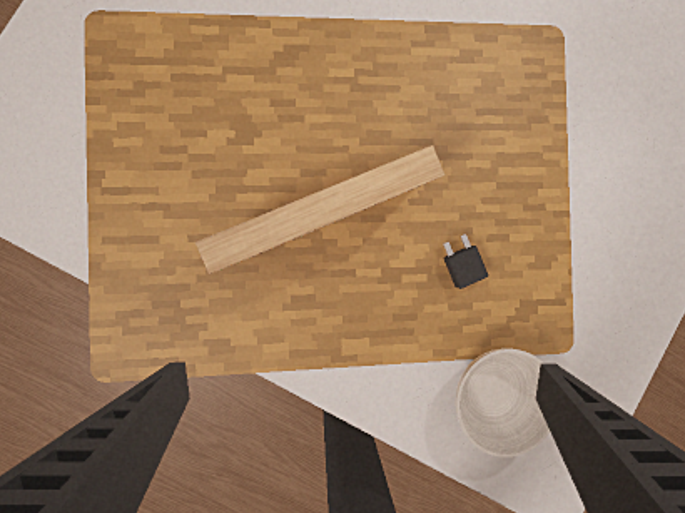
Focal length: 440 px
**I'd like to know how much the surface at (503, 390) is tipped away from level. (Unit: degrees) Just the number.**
1

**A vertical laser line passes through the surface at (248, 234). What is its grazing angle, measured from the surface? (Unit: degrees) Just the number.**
90

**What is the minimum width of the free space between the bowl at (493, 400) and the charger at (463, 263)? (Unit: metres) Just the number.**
0.072

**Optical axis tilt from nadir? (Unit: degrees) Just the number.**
5

